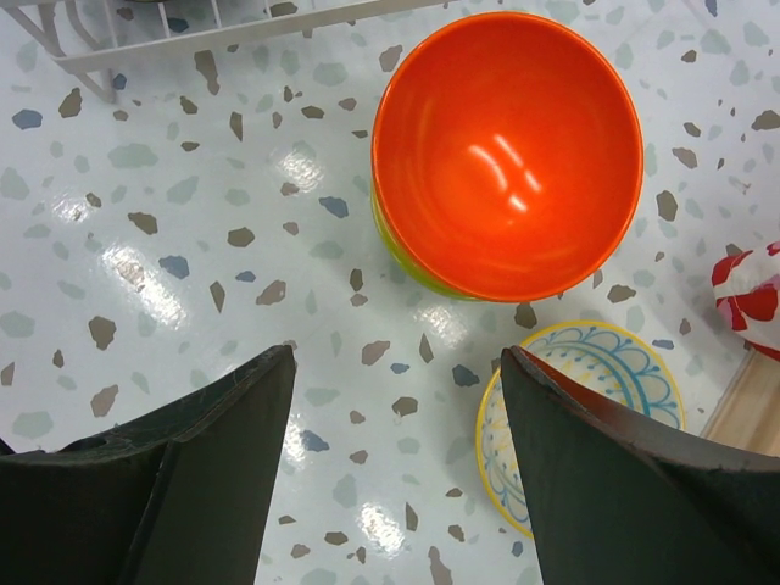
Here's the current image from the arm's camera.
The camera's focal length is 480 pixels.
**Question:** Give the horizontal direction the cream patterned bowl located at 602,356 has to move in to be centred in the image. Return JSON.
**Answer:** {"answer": "left"}

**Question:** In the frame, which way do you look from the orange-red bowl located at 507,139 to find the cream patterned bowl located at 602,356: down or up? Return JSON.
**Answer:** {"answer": "down"}

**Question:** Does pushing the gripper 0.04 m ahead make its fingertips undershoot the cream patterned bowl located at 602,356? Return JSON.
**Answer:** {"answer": true}

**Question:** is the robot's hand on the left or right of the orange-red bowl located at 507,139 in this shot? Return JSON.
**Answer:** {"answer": "left"}

